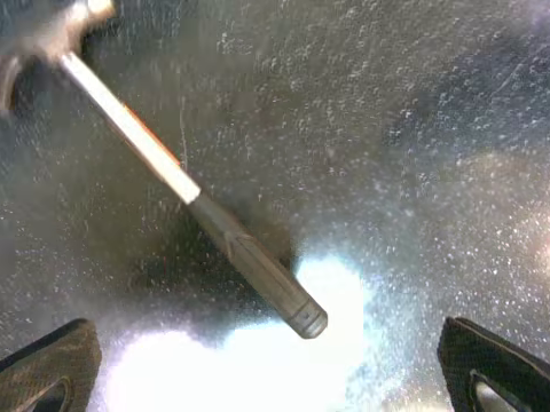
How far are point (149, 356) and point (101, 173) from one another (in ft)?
0.279

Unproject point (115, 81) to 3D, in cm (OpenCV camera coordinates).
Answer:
(-7.4, -5.7, 17.2)

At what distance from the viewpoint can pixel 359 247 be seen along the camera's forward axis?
182 millimetres

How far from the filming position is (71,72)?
161 millimetres

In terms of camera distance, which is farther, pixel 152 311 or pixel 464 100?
pixel 464 100

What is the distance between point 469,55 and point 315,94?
0.283ft

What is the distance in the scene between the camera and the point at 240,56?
0.180 meters

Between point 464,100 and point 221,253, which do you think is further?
point 464,100

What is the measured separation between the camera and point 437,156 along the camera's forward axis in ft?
0.625

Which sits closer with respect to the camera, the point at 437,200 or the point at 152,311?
the point at 152,311

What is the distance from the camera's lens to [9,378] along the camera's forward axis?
0.066 meters

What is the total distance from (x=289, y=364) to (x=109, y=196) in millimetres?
113

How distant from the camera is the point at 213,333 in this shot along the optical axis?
170 millimetres

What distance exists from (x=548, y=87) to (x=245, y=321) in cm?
20.0

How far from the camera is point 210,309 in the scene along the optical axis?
170 mm

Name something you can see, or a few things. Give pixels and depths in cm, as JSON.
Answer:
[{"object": "hammer", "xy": [169, 172], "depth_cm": 16.7}]

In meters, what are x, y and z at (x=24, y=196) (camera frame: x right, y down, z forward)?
(-0.110, -0.004, 0.163)

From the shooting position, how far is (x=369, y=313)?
0.591 feet
